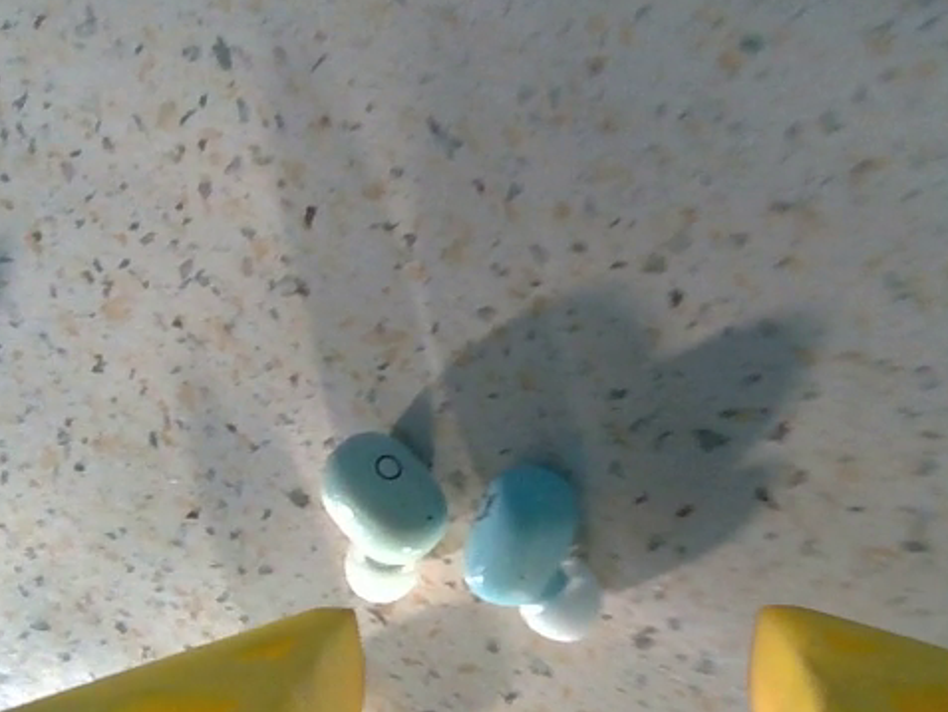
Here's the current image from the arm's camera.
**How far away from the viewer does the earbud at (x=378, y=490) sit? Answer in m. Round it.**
That's 0.11 m.

